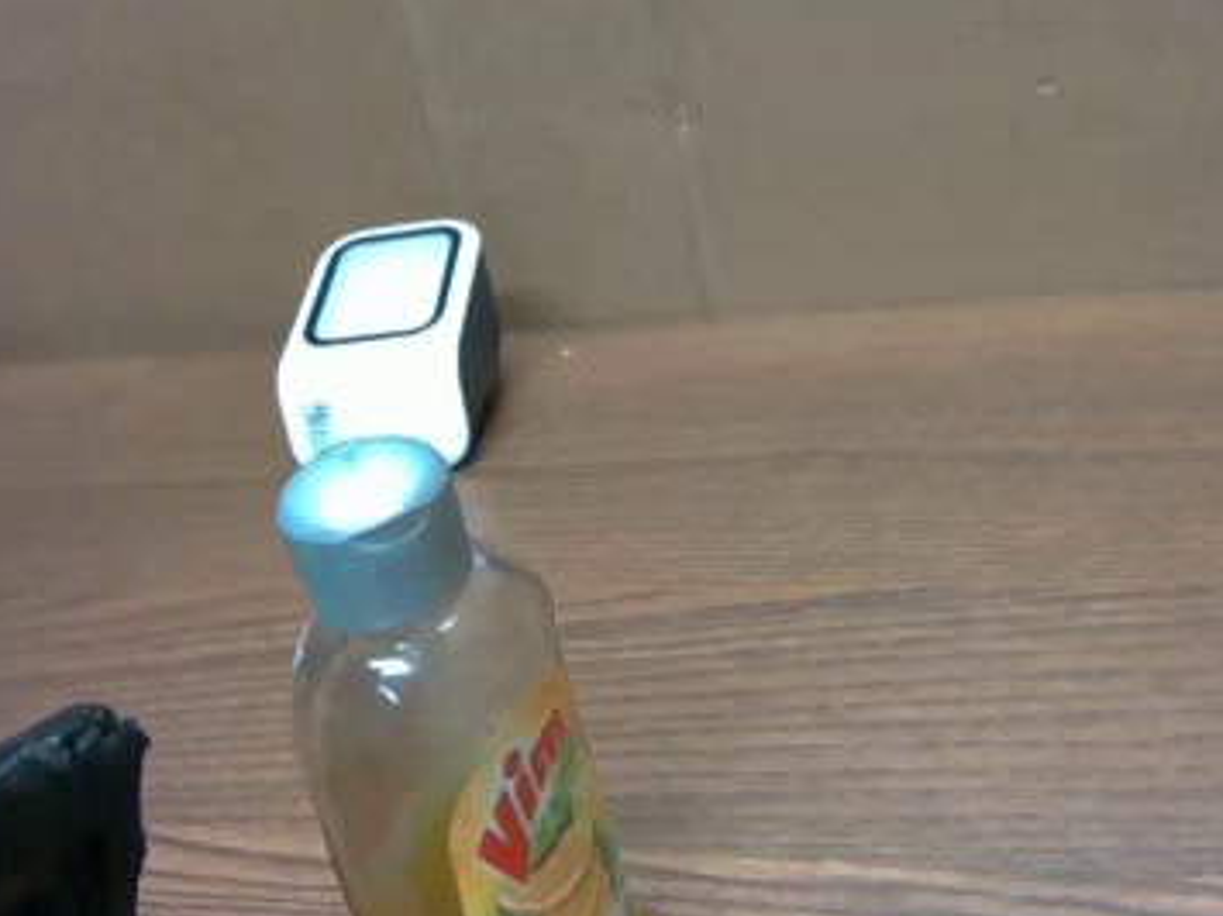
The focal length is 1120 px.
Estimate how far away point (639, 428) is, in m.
0.55
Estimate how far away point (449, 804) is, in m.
0.21
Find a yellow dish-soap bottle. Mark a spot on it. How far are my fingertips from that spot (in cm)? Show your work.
Where the fingertips would meet: at (721, 771), depth ≈ 9.5 cm
Yellow dish-soap bottle: at (439, 721), depth ≈ 21.2 cm
Forward = object depth - fingertip depth = 21.2 - 9.5 = 11.7 cm
Right of the fingertips ≈ -5.4 cm
Down from the fingertips ≈ 3.4 cm
Straight-line distance = √(forward² + right² + down²) = √(11.7² + (-5.4)² + 3.4²) = 13.3 cm
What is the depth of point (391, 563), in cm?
20.3
